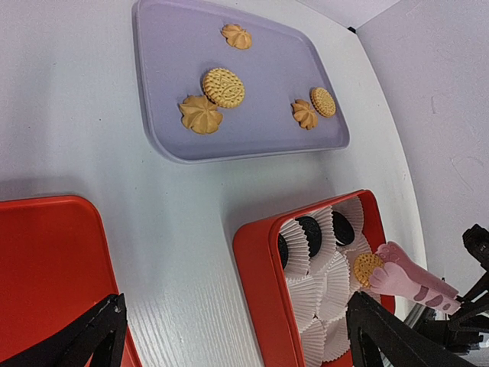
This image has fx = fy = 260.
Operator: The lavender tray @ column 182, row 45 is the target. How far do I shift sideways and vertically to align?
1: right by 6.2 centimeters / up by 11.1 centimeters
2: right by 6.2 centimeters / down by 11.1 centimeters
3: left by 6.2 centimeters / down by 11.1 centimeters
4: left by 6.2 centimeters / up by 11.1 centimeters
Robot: 4: left by 6.2 centimeters / up by 11.1 centimeters
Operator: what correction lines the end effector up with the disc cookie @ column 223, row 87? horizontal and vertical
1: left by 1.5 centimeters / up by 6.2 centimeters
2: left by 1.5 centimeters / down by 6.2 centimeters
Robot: 1: left by 1.5 centimeters / up by 6.2 centimeters
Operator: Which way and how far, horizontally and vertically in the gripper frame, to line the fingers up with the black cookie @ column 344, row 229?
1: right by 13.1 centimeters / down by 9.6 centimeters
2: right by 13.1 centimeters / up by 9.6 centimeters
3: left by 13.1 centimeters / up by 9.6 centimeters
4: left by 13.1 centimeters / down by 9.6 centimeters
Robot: 1: right by 13.1 centimeters / down by 9.6 centimeters
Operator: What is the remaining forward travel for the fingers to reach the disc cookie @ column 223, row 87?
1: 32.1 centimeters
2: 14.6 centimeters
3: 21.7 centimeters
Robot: 3: 21.7 centimeters
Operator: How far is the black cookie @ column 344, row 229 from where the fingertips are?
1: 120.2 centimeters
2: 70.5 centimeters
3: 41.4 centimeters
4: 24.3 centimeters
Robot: 4: 24.3 centimeters
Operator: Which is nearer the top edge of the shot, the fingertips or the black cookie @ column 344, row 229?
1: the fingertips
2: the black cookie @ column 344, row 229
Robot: 2: the black cookie @ column 344, row 229
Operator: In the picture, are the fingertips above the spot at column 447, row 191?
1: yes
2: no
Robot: 2: no
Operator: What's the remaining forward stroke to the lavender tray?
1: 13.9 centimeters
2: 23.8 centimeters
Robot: 2: 23.8 centimeters
